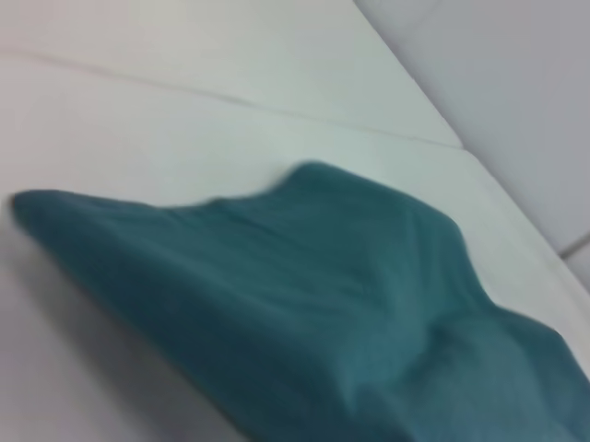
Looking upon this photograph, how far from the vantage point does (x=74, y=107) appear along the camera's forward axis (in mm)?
310

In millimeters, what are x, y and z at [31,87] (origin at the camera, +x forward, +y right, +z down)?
(299, -135, -73)

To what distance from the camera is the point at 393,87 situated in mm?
750

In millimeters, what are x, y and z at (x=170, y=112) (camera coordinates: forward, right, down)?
(367, -77, -73)

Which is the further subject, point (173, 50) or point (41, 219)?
point (173, 50)

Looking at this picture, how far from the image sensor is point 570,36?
70.8cm

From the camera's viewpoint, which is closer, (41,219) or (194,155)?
(41,219)

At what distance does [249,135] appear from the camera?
41.5 centimetres

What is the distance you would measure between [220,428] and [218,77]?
0.289m

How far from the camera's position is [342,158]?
49.6cm

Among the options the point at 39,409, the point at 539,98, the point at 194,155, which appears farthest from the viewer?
the point at 539,98

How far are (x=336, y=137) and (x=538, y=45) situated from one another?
0.382 metres

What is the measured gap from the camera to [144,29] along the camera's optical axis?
0.416 metres

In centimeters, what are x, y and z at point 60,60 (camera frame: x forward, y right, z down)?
(32.9, -13.2, -9.6)

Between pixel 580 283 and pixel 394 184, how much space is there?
342mm

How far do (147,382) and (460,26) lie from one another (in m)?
0.736

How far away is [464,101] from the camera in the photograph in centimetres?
80.6

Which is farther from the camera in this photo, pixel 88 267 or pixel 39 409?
pixel 88 267

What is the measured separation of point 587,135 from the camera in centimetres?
70.1

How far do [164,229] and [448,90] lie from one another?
2.104 ft

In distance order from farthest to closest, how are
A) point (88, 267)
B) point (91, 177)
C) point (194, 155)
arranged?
point (194, 155) > point (91, 177) > point (88, 267)

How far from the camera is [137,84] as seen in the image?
36.4 centimetres

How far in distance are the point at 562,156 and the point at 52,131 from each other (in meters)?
0.640
